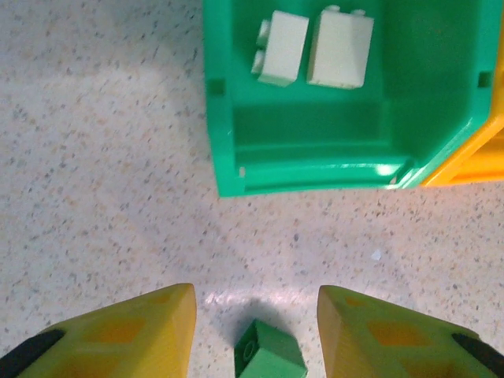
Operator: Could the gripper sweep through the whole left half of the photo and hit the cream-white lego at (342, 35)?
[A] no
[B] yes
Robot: A
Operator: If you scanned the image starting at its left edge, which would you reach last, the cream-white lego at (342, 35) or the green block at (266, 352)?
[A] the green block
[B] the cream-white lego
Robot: B
